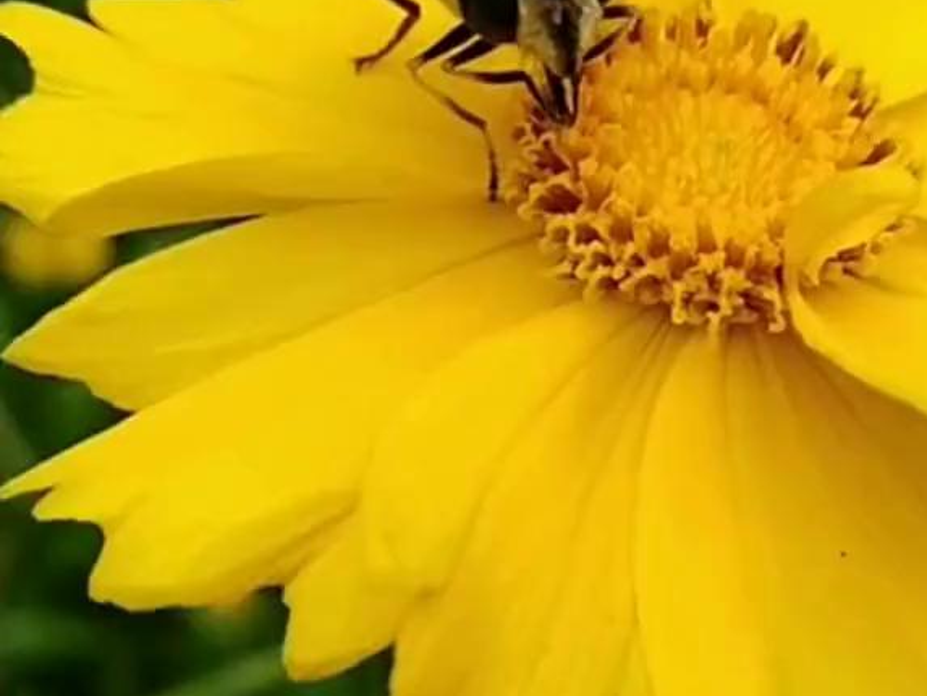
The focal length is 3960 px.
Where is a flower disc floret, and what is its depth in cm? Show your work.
Position in the image: (698, 165)
Edges: (539, 232), (871, 91)
Size in pixels = sqrt((871 - 539)^2 + (232 - 91)^2) = 361 px
Actual size ≈ 1.3 cm
Depth = focal length * actual size / size in pixels = 3960 * 1.3 / 361 = 14.3 cm
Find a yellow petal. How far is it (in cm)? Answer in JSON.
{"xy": [523, 645], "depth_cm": 13.1}
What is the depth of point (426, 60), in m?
0.14
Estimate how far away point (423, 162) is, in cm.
14.4
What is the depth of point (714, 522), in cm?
13.5
